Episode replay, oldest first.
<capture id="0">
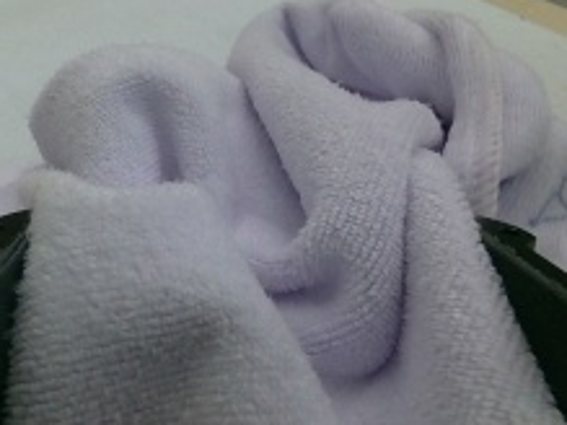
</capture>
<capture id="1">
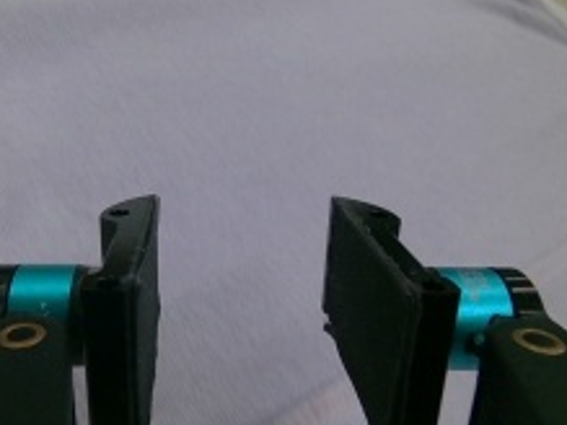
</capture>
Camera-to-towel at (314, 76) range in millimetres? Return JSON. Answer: {"estimate_mm": 251}
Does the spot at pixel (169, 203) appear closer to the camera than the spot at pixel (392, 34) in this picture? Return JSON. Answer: {"estimate": true}
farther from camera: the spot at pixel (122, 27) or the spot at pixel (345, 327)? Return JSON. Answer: {"estimate": "spot at pixel (122, 27)"}
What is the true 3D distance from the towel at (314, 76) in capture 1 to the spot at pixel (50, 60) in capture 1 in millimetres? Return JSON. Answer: {"estimate_mm": 114}
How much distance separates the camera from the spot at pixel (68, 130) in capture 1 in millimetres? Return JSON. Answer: {"estimate_mm": 175}
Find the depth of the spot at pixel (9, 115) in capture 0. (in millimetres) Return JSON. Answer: {"estimate_mm": 240}
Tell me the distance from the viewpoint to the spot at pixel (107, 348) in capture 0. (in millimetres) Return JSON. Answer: {"estimate_mm": 71}
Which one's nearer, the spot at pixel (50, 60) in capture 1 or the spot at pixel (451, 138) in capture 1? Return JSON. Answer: {"estimate": "spot at pixel (50, 60) in capture 1"}
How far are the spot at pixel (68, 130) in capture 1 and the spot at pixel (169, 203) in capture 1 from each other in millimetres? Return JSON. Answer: {"estimate_mm": 42}
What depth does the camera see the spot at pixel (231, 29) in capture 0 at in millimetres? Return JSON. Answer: {"estimate_mm": 333}
